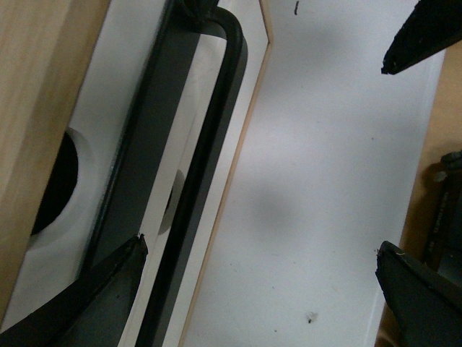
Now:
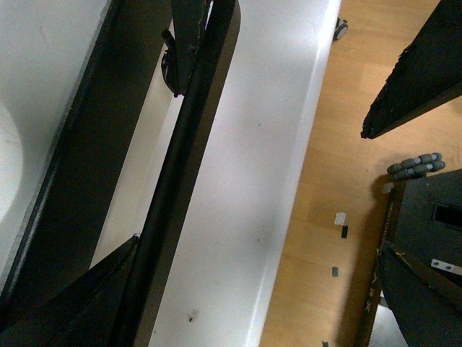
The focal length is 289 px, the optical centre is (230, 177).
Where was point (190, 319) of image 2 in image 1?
[310, 321]
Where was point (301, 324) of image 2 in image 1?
hidden
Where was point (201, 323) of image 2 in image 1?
[321, 324]
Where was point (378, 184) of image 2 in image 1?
[429, 172]
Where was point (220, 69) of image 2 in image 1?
moved
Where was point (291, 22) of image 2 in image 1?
hidden
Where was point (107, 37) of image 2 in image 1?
moved
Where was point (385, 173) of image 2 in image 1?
[438, 161]
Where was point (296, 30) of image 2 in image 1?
hidden
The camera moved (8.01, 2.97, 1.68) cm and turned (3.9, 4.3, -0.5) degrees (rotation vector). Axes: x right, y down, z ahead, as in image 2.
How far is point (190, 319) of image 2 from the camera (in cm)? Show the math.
In image 1: (310, 321)
Lens distortion: small
Corrected for the turn = (310, 321) rotated by (-3.9, -4.3, 0.5) degrees = (288, 344)
Disparity in x = 288 - 190 = 98 px
Pixels from centre = 288 - 230 = 58 px
Depth = (focal length × move right - pixels from centre × move ahead) / disparity = (289 × 8.01 - 58 × 1.68) / 98 = (2314.89 - 97.44) / 98 = 2217.45 / 98 = 22.6 cm
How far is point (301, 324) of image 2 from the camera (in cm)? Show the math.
In image 1: hidden, so can't triangulate
Estimated depth ≈ 89.2 cm
